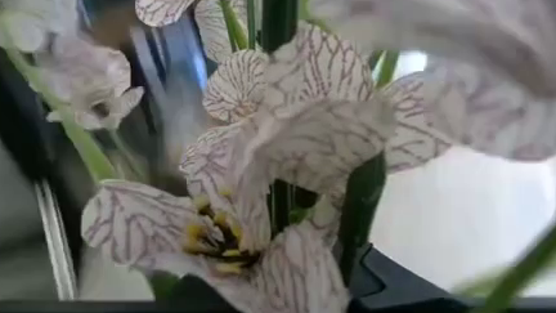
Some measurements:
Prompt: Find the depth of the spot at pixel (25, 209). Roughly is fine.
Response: around 65 cm

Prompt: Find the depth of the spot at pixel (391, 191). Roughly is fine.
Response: around 59 cm

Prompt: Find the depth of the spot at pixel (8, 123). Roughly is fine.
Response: around 49 cm

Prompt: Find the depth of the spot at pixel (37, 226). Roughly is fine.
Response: around 62 cm

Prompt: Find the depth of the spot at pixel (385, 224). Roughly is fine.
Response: around 55 cm

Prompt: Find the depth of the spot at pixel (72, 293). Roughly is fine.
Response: around 54 cm

